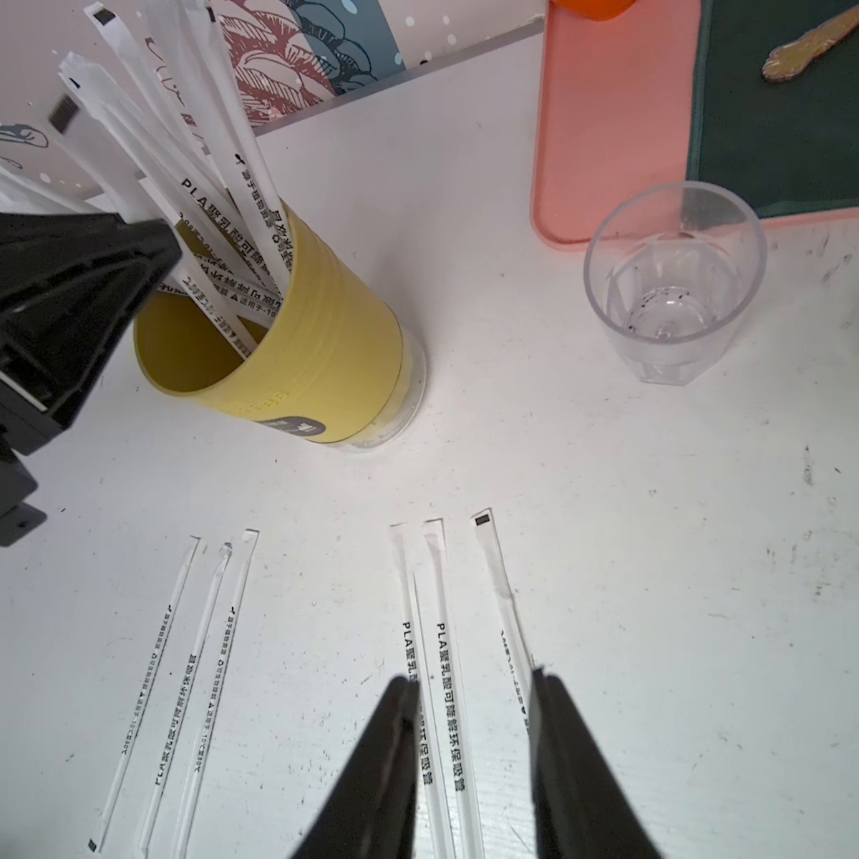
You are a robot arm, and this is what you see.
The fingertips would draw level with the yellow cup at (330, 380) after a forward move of 0.197 meters.
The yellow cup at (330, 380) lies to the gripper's left.
